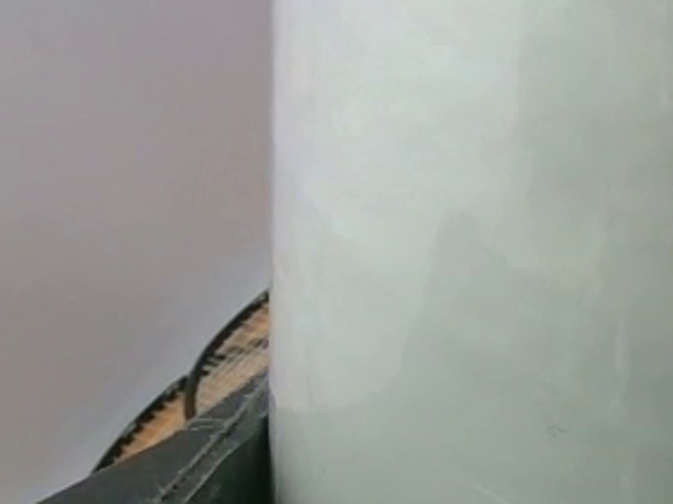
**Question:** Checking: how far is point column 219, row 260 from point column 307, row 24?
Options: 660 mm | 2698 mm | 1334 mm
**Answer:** 660 mm

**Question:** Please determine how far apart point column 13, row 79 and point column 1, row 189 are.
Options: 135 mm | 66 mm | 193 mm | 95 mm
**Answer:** 66 mm

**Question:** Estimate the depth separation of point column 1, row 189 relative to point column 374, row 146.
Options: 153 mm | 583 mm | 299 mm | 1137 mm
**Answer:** 583 mm

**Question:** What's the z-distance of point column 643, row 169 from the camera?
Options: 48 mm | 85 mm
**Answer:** 85 mm

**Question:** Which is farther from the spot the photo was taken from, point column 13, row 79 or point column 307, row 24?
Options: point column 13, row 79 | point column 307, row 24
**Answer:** point column 13, row 79

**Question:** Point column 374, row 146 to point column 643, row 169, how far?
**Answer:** 24 mm.

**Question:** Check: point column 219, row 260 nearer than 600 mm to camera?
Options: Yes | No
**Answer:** No

